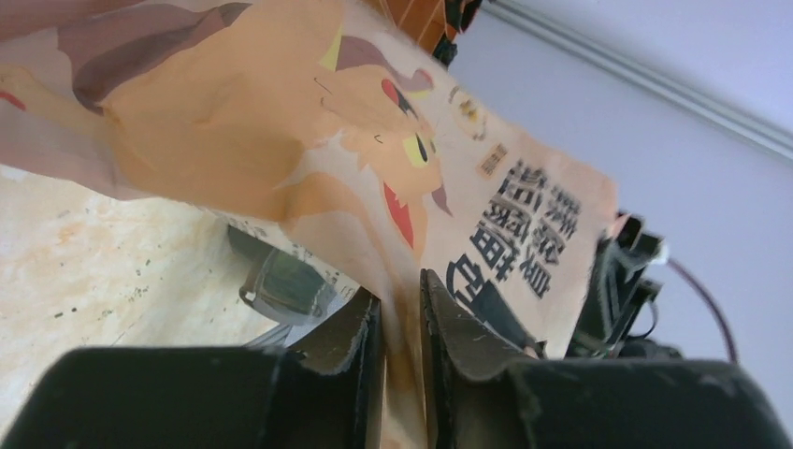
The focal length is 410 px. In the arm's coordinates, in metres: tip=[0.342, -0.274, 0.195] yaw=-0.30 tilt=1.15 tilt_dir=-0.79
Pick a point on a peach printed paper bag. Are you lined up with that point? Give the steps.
Peach printed paper bag: pixel (223, 119)
Going straight down, the gripper lands at: (21, 83)
Error right in the image ≈ 0.019 m
Error up in the image ≈ 0.019 m (as if seen from straight overhead; perspective puts the point's pixel below the landing spot)
Image right, in the arm's axes = (cos(yaw), sin(yaw)) = (cos(-0.30), sin(-0.30)) = (0.955, -0.296)
Image up, in the arm's axes = (-sin(yaw), cos(yaw)) = (0.296, 0.955)
Move = error right × image right + error up × image up = 0.019 × (0.955, -0.296) + 0.019 × (0.296, 0.955) = (0.024, 0.013) m
Target = tip + move = (0.342, -0.274) + (0.024, 0.013) = (0.366, -0.261) m
Length of the move = √(0.024² + 0.013²) = 0.027 m
Lined up (within 0.02 m)? 0.027 ≥ 0.02, so no
